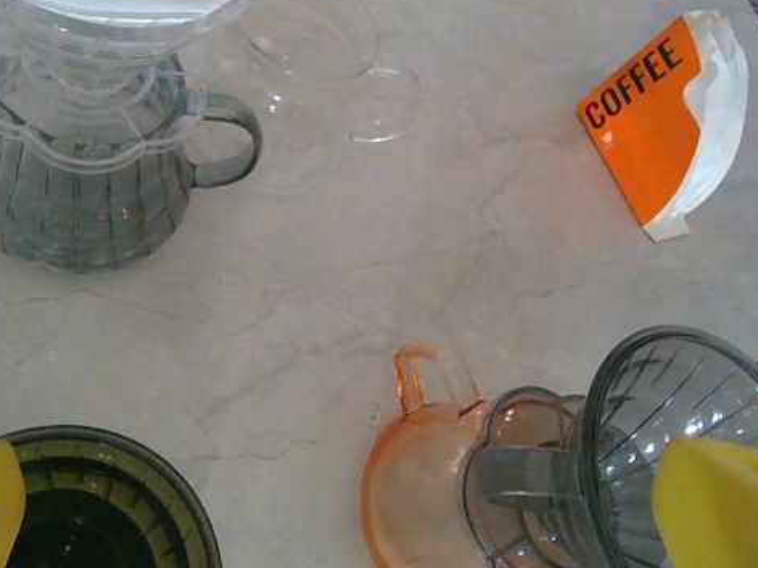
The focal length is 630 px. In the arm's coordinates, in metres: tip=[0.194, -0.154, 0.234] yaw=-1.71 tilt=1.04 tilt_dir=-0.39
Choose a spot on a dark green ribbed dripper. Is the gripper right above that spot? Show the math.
Dark green ribbed dripper: at (102, 541)
Spot straight below the gripper: (157, 549)
Gap right in the image ≈ -0.017 m
Gap up in the image ≈ 0.004 m
Image right, in the arm's axes = (cos(yaw), sin(yaw)) = (cos(-1.71), sin(-1.71)) = (-0.139, -0.990)
Image up, in the arm's axes = (-sin(yaw), cos(yaw)) = (0.990, -0.139)
Move = gap right · image right + gap up · image up = -0.017 · (-0.139, -0.990) + 0.004 · (0.990, -0.139) = (0.006, 0.016) m
Goal = tip + move = (0.194, -0.154) + (0.006, 0.016) = (0.200, -0.138) m
Length of the move = √(0.006² + 0.016²) = 0.017 m
Lined up (within 0.02 m)? 0.017 < 0.02, so yes
